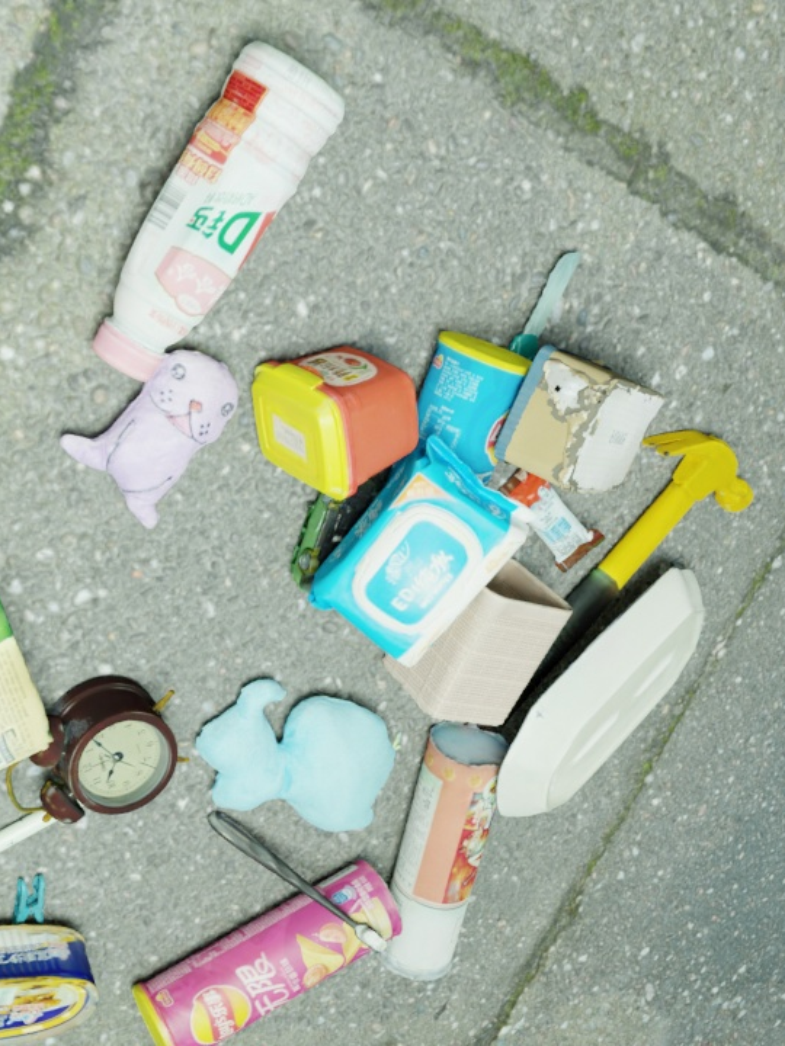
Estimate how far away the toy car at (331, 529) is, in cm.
92.4
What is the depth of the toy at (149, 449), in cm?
81.7
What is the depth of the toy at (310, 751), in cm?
100.0
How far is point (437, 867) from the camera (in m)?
1.075
